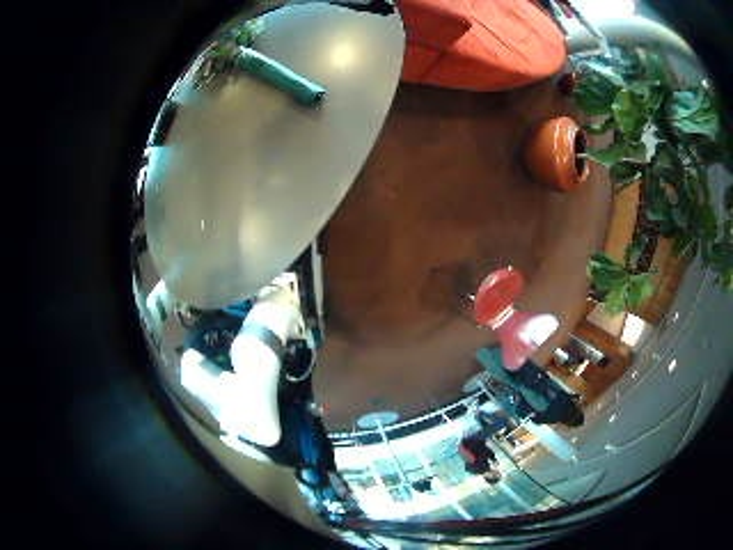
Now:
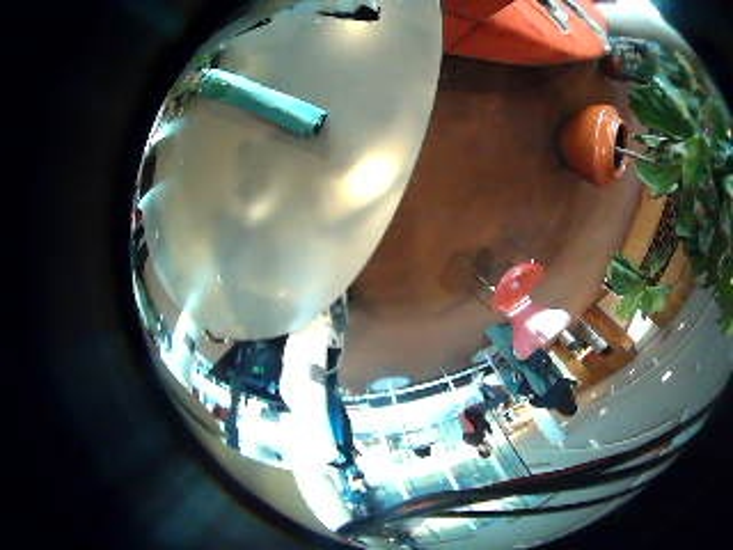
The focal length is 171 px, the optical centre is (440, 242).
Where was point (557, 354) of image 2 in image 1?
[554, 373]
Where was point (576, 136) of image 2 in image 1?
[538, 149]
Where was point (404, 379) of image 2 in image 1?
[393, 414]
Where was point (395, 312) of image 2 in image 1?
[376, 336]
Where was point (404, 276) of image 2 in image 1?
[383, 294]
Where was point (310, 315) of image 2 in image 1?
[280, 272]
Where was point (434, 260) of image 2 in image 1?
[412, 276]
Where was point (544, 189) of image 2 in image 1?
[513, 203]
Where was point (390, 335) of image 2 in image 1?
[373, 363]
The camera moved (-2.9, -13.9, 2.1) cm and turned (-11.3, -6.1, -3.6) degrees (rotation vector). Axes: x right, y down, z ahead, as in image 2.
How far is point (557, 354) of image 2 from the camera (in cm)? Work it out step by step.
Same point in image 1: (554, 373)
Lens distortion: too large to triangulate
Depth ~ 473.1 cm
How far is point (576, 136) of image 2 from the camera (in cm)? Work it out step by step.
Same point in image 1: (538, 149)
Lens distortion: too large to triangulate
Depth ~ 88.3 cm
